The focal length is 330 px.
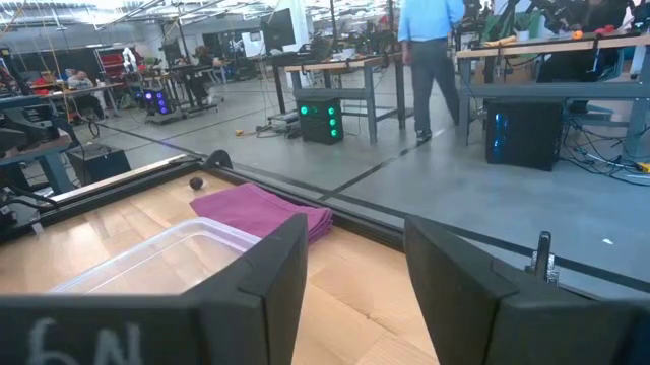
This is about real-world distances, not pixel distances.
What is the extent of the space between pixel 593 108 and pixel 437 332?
3252 millimetres

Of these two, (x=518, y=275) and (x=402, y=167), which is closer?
(x=518, y=275)

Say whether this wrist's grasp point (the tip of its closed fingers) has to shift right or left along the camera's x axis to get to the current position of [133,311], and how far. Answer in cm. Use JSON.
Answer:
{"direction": "left", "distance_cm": 3.0}

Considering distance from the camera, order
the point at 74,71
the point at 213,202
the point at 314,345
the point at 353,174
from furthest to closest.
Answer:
the point at 74,71, the point at 353,174, the point at 213,202, the point at 314,345

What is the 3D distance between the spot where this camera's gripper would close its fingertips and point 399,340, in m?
0.21

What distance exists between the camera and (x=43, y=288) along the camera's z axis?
1.373 feet

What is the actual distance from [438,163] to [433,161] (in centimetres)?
6.5

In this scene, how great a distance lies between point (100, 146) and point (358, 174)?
199.2cm

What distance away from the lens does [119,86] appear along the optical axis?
4.81m

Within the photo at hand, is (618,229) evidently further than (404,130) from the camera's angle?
No

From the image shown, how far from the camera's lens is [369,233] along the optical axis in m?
0.42

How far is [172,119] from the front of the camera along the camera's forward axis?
5.39 meters

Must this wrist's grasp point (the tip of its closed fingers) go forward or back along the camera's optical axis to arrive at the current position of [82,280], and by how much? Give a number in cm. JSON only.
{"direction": "forward", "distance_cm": 19.9}

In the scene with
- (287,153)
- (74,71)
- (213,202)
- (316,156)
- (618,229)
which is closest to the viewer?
(213,202)

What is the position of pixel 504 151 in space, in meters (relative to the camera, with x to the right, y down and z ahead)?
(1.446, -0.226, 2.620)

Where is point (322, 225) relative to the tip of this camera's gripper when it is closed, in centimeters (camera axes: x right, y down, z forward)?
(-1.2, 4.2, 32.8)

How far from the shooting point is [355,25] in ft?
11.53

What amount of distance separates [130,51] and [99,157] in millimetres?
3333

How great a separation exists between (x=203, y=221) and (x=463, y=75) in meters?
3.06

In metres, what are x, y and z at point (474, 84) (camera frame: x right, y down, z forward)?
(1.315, -0.828, 2.847)

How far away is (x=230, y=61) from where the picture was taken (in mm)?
4988

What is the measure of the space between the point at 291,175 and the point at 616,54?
2573 millimetres

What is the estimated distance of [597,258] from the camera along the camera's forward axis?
156.7 cm

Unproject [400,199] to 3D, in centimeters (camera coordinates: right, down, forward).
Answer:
(54.1, 13.7, 231.5)

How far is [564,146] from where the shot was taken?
2606mm

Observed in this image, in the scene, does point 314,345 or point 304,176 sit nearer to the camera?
point 314,345

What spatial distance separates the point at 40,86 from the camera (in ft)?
13.89
